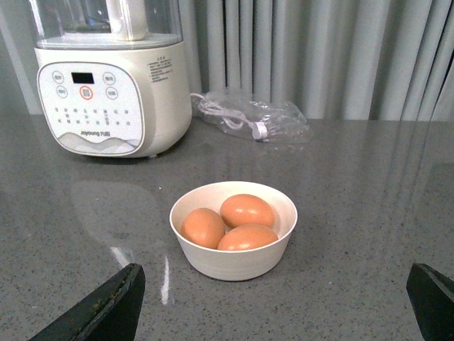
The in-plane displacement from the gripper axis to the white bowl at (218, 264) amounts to 1 inch to the left and 4 inches down.
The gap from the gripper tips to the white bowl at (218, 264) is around 7 inches.
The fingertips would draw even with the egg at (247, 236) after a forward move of 6 inches.
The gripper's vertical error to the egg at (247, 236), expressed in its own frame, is 4 inches down.
